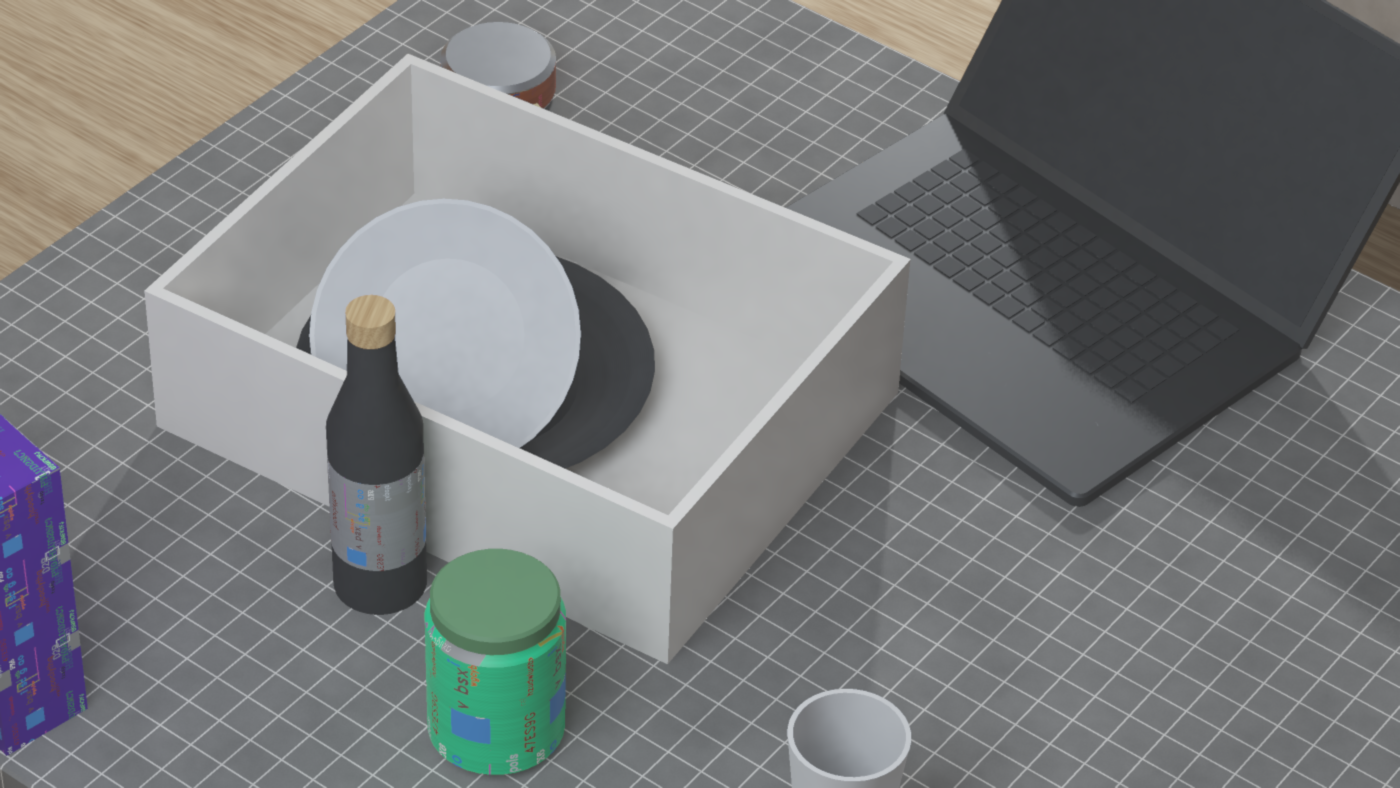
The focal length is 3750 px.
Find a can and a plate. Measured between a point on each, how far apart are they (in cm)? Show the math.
Can: at (504, 60), depth: about 274.7 cm
Plate: at (461, 313), depth: about 246.9 cm
Offset in the image plane: about 19.2 cm
Depth offset = 274.7 - 246.9 = 27.8 cm
Straight-line distance = sqrt(offset in the image plane^2 + depth offset^2) = sqrt(19.2^2 + 27.8^2) = 33.8 cm
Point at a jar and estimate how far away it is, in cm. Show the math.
Pixel: (495, 661)
Edge pixels: (495, 549), (495, 774)
Size in pixels = 774 - 549 = 225 px
Real size: about 13.9 cm
Depth = focal length * real size / size in pixels = 3750 * 13.9 / 225 = 231.7 cm
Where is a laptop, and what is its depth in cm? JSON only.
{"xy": [1128, 219], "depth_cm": 266.2}
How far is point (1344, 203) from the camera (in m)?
2.564
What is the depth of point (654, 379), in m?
2.546
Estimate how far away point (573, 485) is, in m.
2.301
